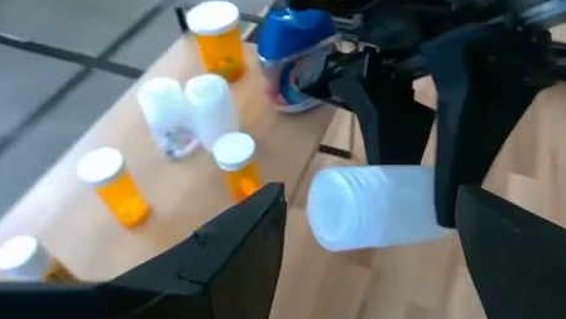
What's your best estimate of how long the bottle is? In cm, please. Number only. Answer: 5.7
To pick up the bottle, how wide is it across? In cm, please. Number only. Answer: 3.5
